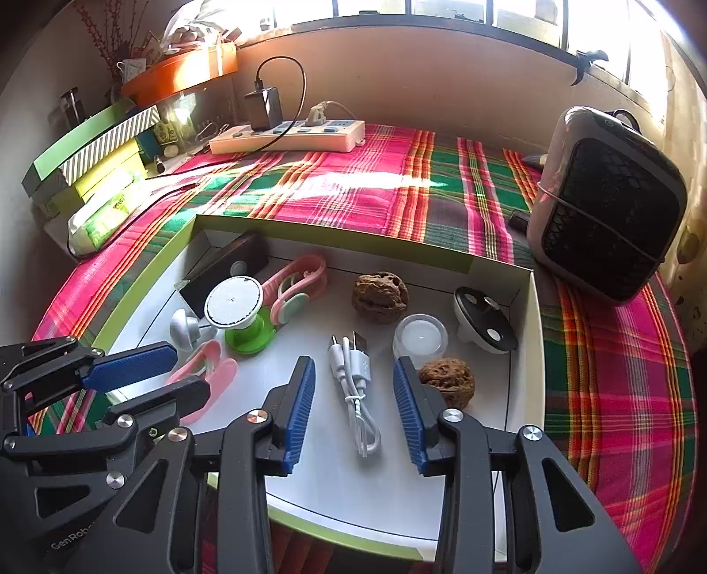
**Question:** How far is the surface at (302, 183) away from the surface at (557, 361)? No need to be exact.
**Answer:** 28cm

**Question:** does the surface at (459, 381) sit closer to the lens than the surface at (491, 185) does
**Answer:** yes

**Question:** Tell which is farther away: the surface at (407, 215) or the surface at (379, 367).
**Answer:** the surface at (407, 215)

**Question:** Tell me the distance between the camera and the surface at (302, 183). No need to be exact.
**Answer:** 26cm

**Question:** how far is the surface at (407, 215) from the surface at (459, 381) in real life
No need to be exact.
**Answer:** 16cm

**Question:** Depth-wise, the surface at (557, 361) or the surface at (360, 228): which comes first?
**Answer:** the surface at (557, 361)

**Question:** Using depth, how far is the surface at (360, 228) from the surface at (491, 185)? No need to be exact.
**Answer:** 17cm

